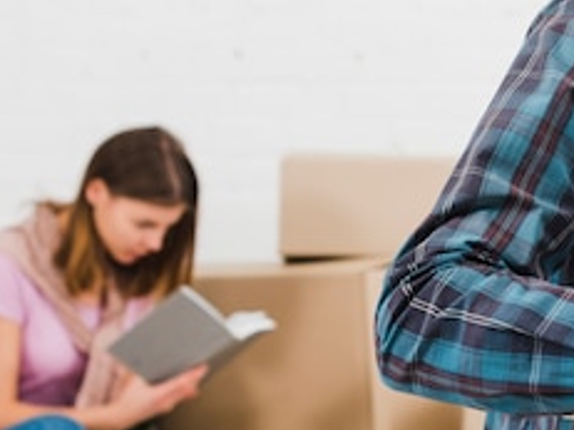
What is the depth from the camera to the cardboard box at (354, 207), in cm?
341.0
